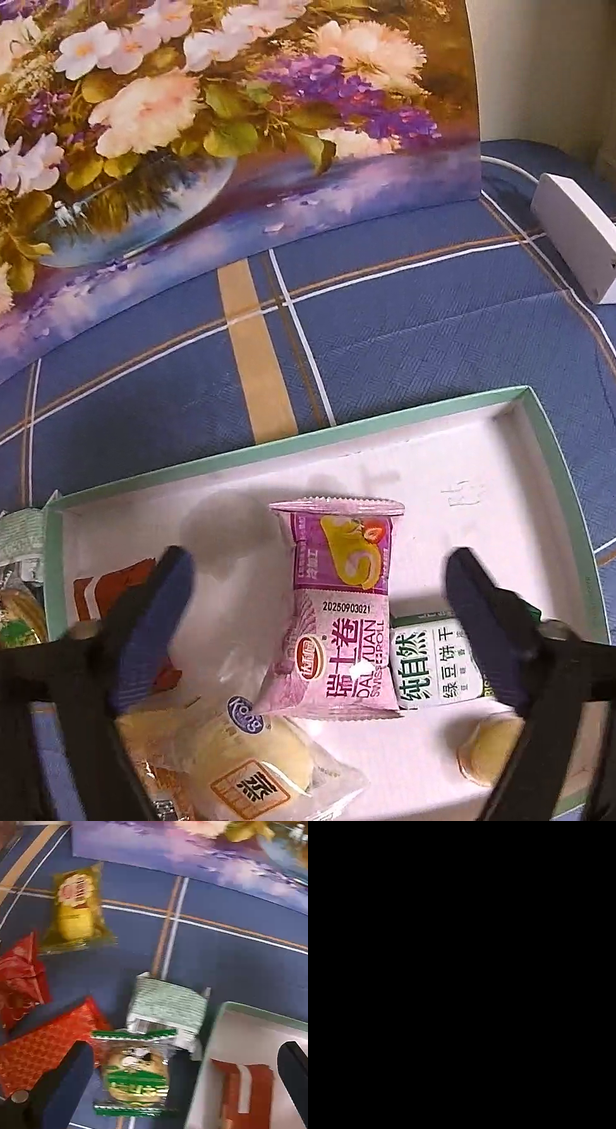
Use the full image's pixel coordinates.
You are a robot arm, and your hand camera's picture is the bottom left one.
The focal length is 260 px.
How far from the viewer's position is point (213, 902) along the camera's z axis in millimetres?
295

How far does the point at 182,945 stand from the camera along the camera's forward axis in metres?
0.264

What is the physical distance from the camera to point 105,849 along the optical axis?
0.978 feet

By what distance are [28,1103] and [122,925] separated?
223mm

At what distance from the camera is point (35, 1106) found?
67 mm

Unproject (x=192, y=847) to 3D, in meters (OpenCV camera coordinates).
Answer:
(0.043, -0.153, 0.273)

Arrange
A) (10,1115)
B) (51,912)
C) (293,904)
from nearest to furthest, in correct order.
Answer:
(10,1115)
(51,912)
(293,904)

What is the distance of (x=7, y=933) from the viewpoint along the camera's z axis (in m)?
0.257

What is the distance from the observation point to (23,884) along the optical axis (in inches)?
11.42

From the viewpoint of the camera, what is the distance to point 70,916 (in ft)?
0.726

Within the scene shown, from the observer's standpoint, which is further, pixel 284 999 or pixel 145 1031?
pixel 284 999

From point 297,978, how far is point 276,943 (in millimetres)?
49

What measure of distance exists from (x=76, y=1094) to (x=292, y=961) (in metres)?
0.271

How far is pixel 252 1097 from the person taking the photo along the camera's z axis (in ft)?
0.573

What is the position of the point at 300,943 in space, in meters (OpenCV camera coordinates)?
(0.182, -0.040, 0.279)

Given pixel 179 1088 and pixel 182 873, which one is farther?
pixel 182 873

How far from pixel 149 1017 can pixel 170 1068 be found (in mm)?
52
